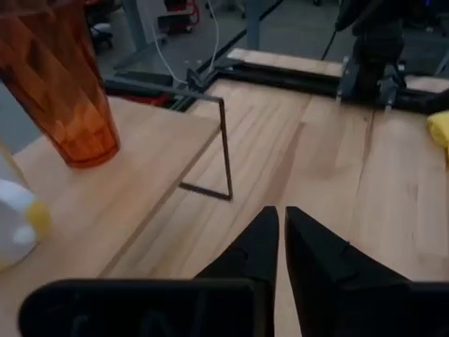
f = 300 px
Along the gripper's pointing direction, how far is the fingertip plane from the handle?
3.0 in

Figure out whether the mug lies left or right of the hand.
left

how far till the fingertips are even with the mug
3.4 in

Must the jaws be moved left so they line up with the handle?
yes

